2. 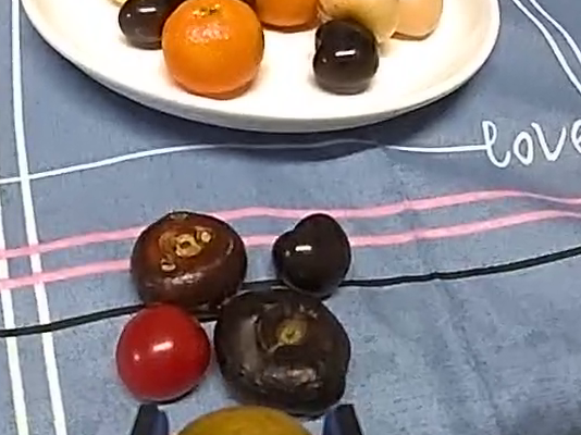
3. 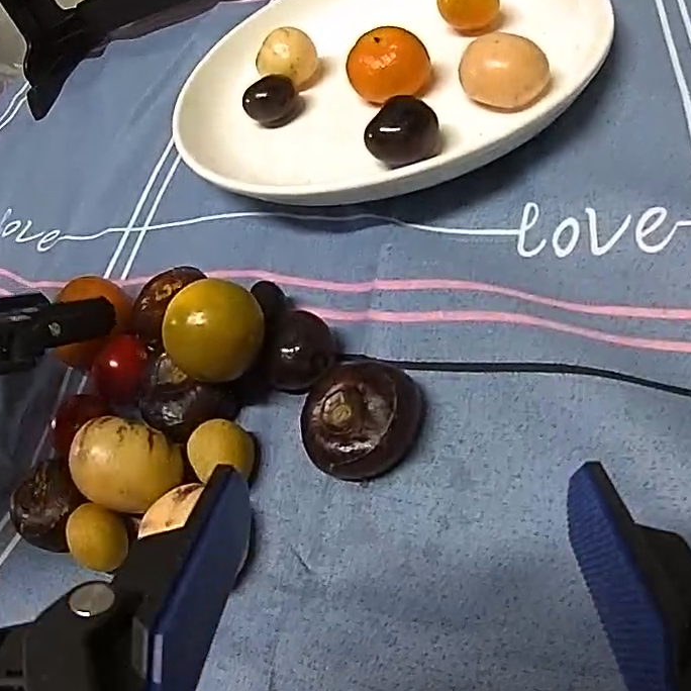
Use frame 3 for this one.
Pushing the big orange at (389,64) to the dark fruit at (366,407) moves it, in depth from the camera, closer
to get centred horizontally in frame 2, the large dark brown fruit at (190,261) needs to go right.
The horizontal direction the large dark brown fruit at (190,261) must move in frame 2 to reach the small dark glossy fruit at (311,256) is right.
